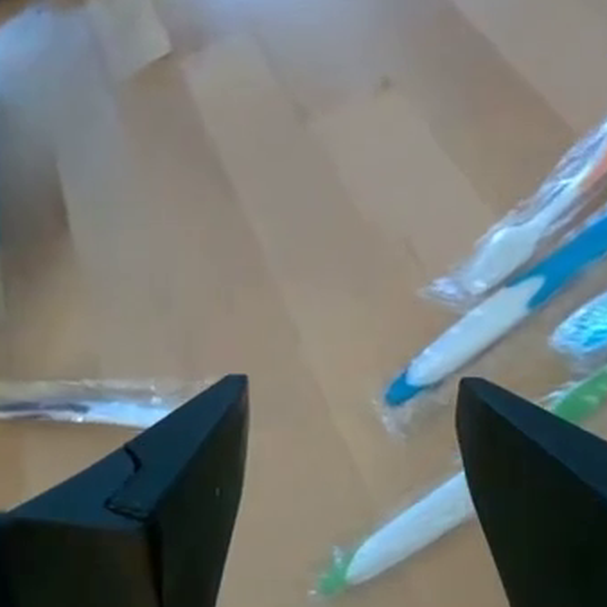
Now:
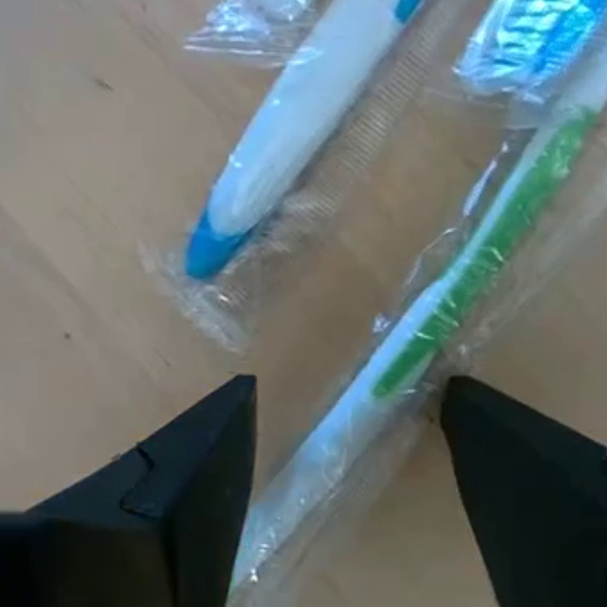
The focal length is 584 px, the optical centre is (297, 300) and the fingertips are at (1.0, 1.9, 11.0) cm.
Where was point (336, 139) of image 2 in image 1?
[483, 354]
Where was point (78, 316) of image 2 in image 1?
[323, 410]
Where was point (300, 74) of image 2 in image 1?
[472, 320]
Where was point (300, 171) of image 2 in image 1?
[460, 365]
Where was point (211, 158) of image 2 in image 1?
[414, 347]
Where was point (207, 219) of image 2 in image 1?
[405, 375]
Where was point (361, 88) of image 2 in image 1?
[502, 334]
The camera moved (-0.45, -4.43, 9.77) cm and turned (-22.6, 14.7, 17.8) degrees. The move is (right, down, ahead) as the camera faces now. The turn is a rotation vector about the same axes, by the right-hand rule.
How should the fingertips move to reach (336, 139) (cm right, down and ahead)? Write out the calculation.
In image 1: (483, 354)
Lens distortion: small
Without the rotation = (483, 354) rotated by (22.6, -14.7, -17.8) degrees = (305, 85)
Disparity in y = 85 - 139 = -54 px
Pixels from centre = 85 - 300 = -215 px
Depth = (focal length × move down - pixels from centre × move ahead) / disparity = (584 × (-4.43) - (-215) × 9.77) / (-54) = (-2587.12 - (-2100.55)) / (-54) = -486.57 / (-54) = 9.0 cm
Right of the camera = (x - centre x) × depth / focal length = (336 - 297) × 9.0 / 584 = 0.6 cm
Down from the camera = (y - centre y) × depth / focal length = (139 - 300) × 9.0 / 584 = -2.5 cm
From the fingertips = (right, down, depth) - fingertips = (0.6, -2.5, 9.0) - (1.0, 1.9, 11.0) = (-0.4, -4.4, -2.0) cm
Would closing now pinch that exact spot? no
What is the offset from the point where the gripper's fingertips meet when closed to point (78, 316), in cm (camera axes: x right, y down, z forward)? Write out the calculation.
In image 1: (323, 410)
Lens distortion: small
Without the rotation = (323, 410) rotated by (22.6, -14.7, -17.8) degrees = (168, 189)
Disparity in y = 189 - 316 = -127 px
Pixels from centre = 189 - 300 = -111 px
Depth = (focal length × move down - pixels from centre × move ahead) / disparity = (584 × (-4.43) - (-111) × 9.77) / (-127) = (-2587.12 - (-1084.47)) / (-127) = -1502.65 / (-127) = 11.8 cm
Right of the camera = (x - centre x) × depth / focal length = (78 - 297) × 11.8 / 584 = -4.4 cm
Down from the camera = (y - centre y) × depth / focal length = (316 - 300) × 11.8 / 584 = 0.3 cm
From the fingertips = (right, down, depth) - fingertips = (-4.4, 0.3, 11.8) - (1.0, 1.9, 11.0) = (-5.4, -1.6, 0.8) cm
Would closing now pinch that exact spot? no
